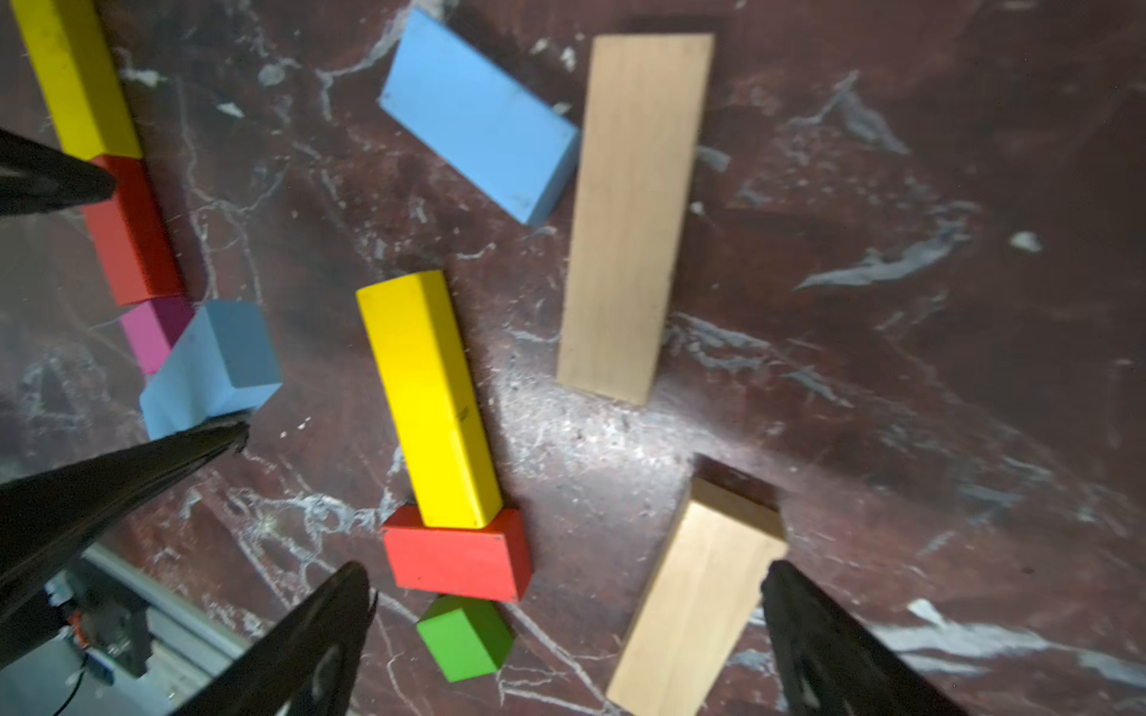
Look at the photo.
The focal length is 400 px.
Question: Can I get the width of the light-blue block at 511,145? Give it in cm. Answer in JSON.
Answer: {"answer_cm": 2.9}

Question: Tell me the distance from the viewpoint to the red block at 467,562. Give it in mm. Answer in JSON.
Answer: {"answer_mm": 160}

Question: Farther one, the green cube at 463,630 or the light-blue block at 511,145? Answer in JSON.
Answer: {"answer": "green cube"}

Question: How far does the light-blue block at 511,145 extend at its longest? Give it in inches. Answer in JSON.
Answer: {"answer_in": 2.5}

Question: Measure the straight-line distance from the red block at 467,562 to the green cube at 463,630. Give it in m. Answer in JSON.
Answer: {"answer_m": 0.033}

